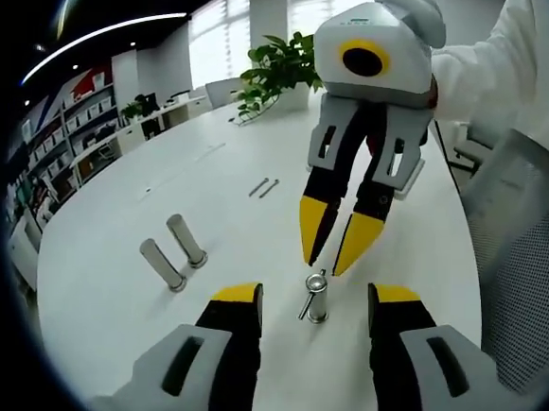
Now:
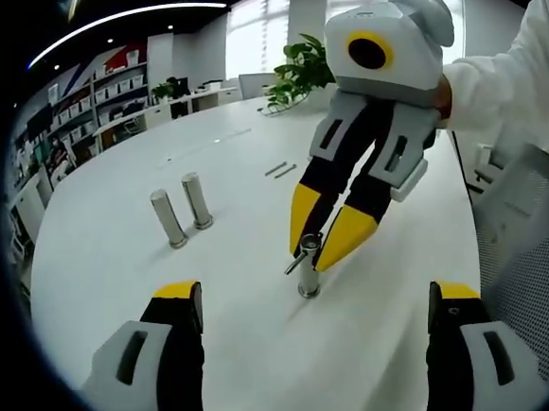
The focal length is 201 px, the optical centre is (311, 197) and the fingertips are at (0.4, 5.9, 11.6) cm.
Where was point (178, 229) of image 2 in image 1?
[173, 272]
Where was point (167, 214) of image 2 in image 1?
[159, 260]
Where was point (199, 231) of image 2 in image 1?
[195, 269]
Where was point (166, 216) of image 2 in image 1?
[158, 262]
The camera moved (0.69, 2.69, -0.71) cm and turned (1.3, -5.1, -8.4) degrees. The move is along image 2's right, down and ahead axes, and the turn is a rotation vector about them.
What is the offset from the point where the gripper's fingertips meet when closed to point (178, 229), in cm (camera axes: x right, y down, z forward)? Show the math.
Match in image 1: (173, 272)
Lens distortion: too large to triangulate
Depth by eye ≈ 18.0 cm
Right of the camera ≈ -14.4 cm
Down from the camera ≈ 3.4 cm
From the fingertips = (right, down, depth) - fingertips = (-14.4, 3.4, 18.0) - (0.4, 5.9, 11.6) = (-14.8, -2.5, 6.4) cm
Would closing now pinch that exact spot? no
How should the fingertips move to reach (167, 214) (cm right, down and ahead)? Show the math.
Match in image 1: (159, 260)
Lens distortion: too large to triangulate
Depth by eye ≈ 16.4 cm
Right of the camera ≈ -14.6 cm
Down from the camera ≈ 1.7 cm
From the fingertips = (right, down, depth) - fingertips = (-14.6, 1.7, 16.4) - (0.4, 5.9, 11.6) = (-15.0, -4.2, 4.8) cm
Would closing now pinch that exact spot? no
